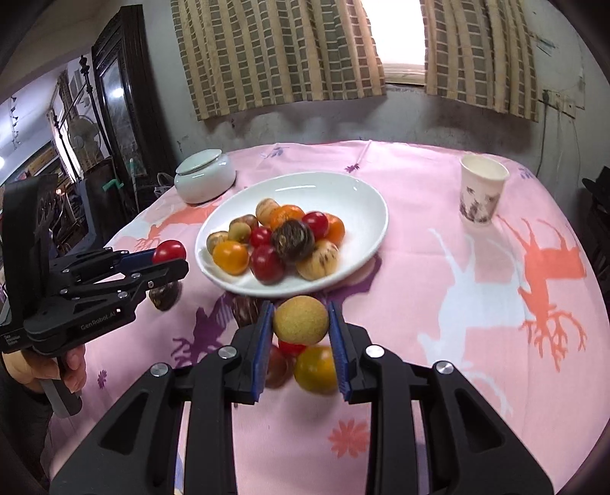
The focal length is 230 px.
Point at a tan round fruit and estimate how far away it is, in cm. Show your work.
Location: (300, 320)
Endpoints: (298, 344), (304, 295)
Size in the image = sqrt((304 - 298)^2 + (344 - 295)^2) = 49 px
True size ≈ 2.4 cm
Depth = focal length * true size / size in the image = 230 * 2.4 / 49 = 11.3 cm
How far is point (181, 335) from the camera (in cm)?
22.4
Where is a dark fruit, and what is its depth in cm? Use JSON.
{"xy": [165, 297], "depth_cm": 25.2}
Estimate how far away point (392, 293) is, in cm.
22.1
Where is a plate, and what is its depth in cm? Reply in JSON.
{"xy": [343, 190], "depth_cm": 34.6}
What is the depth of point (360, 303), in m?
0.22
